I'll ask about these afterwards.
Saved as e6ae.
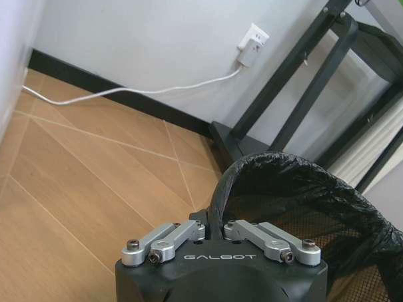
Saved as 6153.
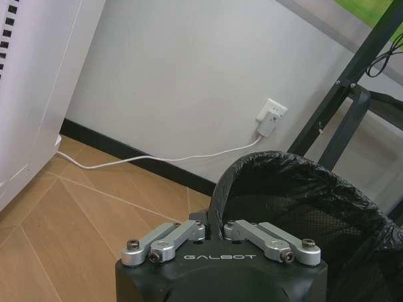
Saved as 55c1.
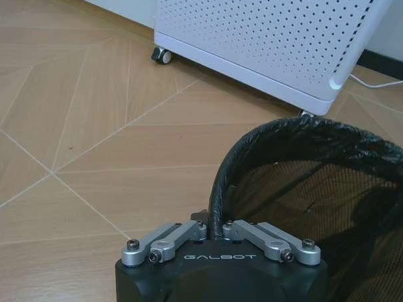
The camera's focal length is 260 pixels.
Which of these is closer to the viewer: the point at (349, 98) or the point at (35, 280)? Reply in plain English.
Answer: The point at (35, 280) is closest.
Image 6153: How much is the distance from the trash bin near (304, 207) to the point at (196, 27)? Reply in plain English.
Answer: That's roughly 69.5 cm.
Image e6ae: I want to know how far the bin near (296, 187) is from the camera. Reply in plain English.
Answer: The camera is 27.4 cm from the bin near (296, 187).
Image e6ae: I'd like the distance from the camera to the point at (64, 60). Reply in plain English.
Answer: 76.4 cm, roughly.
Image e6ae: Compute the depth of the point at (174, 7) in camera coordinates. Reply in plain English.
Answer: Depth: 76.6 cm.
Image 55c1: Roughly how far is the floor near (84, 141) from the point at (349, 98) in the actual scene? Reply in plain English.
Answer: 79.2 cm or so.
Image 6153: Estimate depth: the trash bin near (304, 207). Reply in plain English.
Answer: 29.0 cm from the camera.
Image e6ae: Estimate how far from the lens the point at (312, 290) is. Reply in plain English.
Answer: Maybe 10.8 cm.
